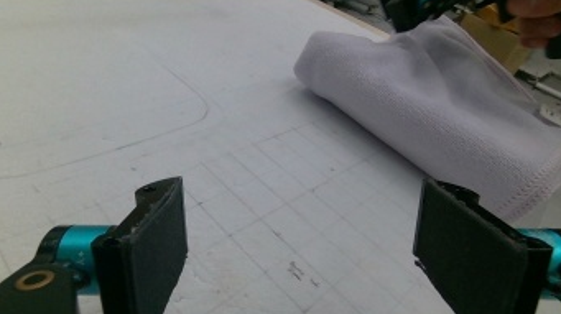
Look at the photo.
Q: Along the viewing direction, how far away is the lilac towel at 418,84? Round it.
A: The depth is 0.24 meters.
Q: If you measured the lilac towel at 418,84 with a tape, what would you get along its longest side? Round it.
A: Approximately 0.16 meters.
